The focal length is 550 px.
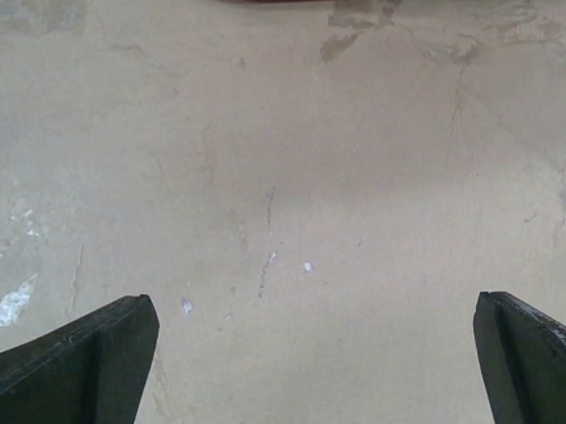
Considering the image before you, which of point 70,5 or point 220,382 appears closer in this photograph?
point 220,382

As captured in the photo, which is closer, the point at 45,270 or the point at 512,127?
the point at 45,270

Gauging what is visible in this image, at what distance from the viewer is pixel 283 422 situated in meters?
0.296

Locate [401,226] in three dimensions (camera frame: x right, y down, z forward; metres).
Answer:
(0.075, 0.009, 0.339)

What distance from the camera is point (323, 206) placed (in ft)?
1.101

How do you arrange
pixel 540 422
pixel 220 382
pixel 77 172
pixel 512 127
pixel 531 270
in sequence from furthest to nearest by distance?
pixel 512 127, pixel 531 270, pixel 77 172, pixel 220 382, pixel 540 422

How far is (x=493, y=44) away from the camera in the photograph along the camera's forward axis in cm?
39.2

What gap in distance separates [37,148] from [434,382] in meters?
0.260

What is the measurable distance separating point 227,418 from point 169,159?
14.8 cm

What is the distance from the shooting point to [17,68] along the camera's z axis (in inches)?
13.13

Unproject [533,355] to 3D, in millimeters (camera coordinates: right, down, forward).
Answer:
(49, 28, 104)

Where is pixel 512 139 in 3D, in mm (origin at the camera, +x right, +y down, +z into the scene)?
(160, -51, 370)

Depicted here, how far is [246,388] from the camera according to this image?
29.9cm

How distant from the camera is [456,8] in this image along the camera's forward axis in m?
0.396

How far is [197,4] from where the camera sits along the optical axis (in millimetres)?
363

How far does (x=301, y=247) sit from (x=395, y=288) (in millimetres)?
62

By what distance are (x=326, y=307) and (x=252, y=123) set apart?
0.120m

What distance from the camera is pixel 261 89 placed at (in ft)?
1.157

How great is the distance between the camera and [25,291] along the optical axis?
0.299 meters

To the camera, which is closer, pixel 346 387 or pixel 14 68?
pixel 346 387

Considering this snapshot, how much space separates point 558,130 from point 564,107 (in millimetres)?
20

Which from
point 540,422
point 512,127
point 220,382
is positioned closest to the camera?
point 540,422

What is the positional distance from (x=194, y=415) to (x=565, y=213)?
0.269 meters
